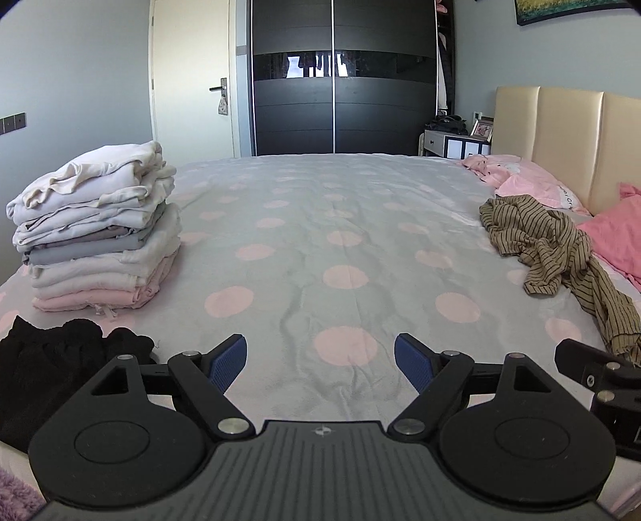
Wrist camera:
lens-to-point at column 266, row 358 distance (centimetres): 32
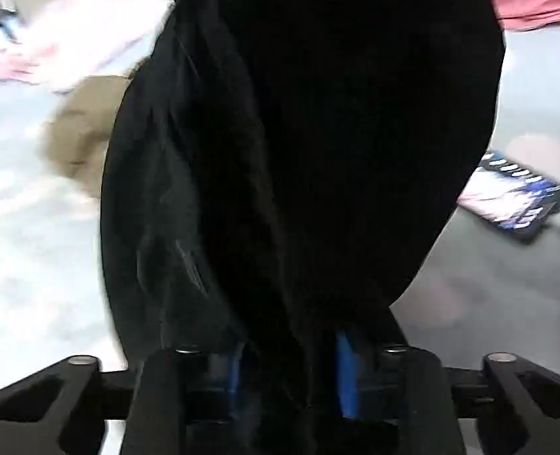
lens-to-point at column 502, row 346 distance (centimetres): 28
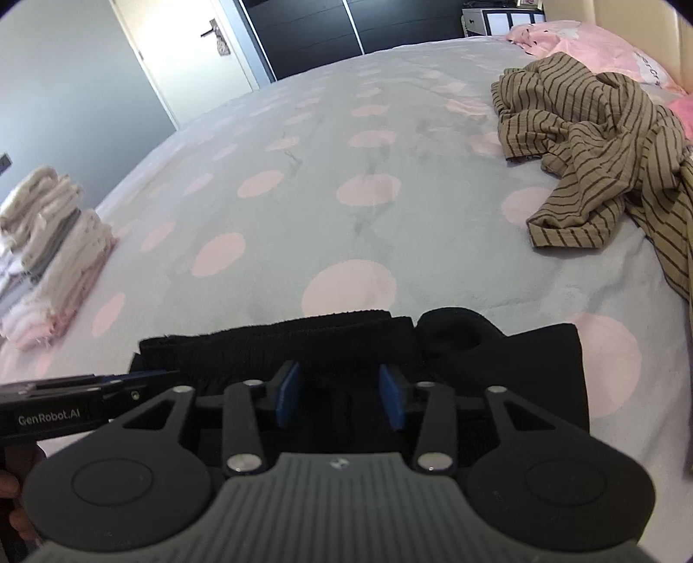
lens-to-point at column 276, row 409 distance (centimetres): 8
